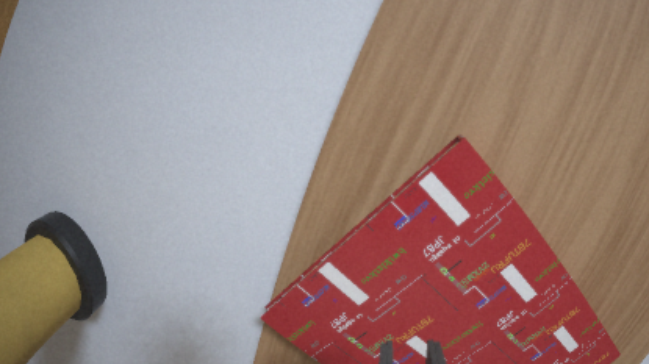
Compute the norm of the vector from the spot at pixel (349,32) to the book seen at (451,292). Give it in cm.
14.9 centimetres
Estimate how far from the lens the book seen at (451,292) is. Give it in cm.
17.3 centimetres
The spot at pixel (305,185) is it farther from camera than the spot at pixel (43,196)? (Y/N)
N
